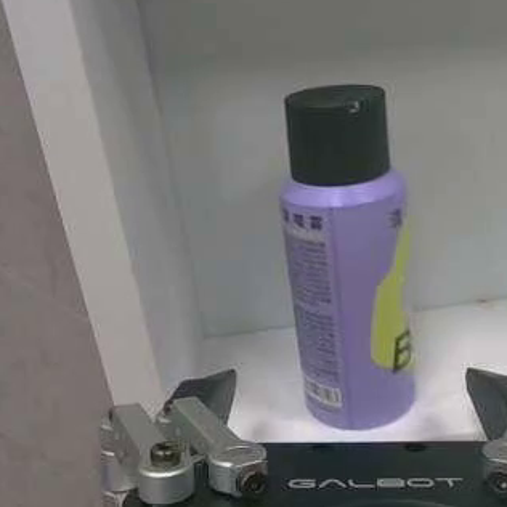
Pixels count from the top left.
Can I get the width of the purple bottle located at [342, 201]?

The purple bottle located at [342, 201] has a width of 4.2 centimeters.

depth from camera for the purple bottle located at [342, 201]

The z-distance from the camera to the purple bottle located at [342, 201] is 20.5 centimeters.

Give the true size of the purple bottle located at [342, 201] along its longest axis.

The estimated length of the purple bottle located at [342, 201] is 12.3 centimeters.

